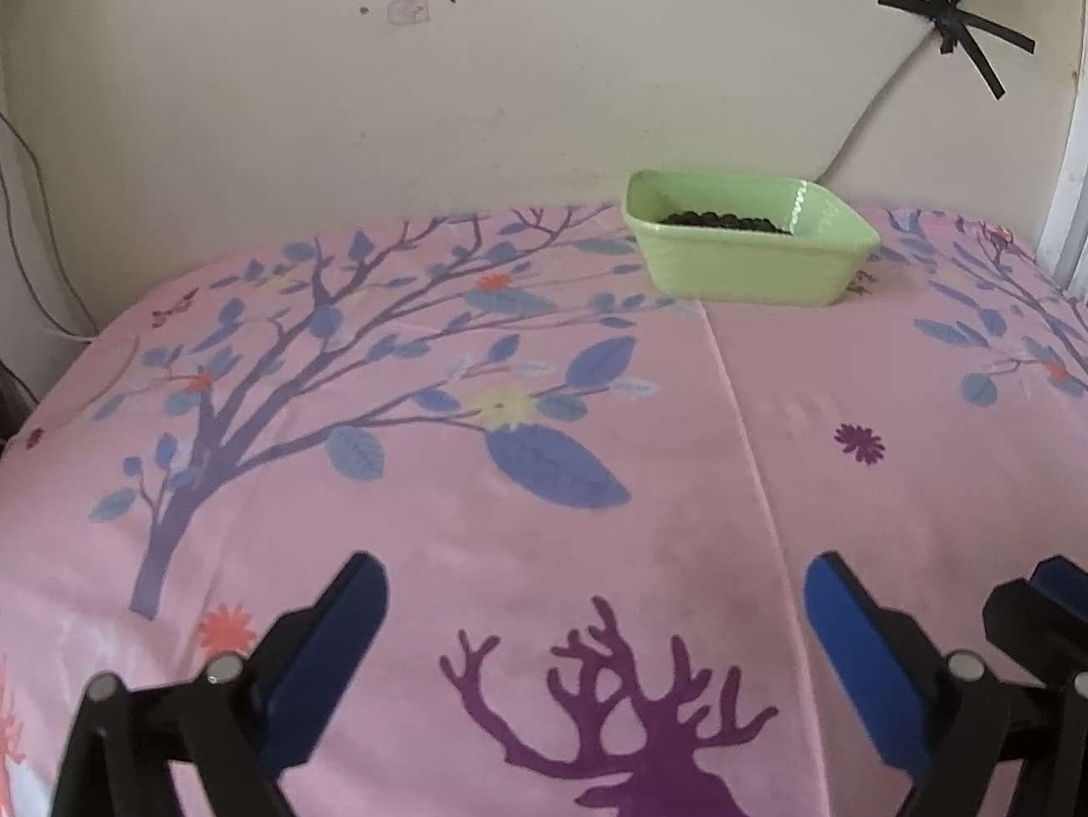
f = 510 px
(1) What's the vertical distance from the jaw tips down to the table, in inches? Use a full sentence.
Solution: The tool tip's height over the table is 2.0 in.
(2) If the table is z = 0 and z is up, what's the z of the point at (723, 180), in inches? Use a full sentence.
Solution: Measured up from the table, the point at (723, 180) is at 1.5 in.
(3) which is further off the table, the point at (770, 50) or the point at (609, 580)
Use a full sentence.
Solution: Of the point at (770, 50) and the point at (609, 580), the point at (770, 50) is higher.
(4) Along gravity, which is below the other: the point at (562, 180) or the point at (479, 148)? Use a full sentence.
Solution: The one that's lower is the point at (562, 180).
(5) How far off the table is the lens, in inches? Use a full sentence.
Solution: The camera is 6.5 in above the table.
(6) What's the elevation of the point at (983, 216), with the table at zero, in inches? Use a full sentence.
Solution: Relative to the table, the height of the point at (983, 216) is 1.0 in.
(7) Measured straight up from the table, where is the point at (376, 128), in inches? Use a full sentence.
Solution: Relative to the table, the height of the point at (376, 128) is 4.1 in.
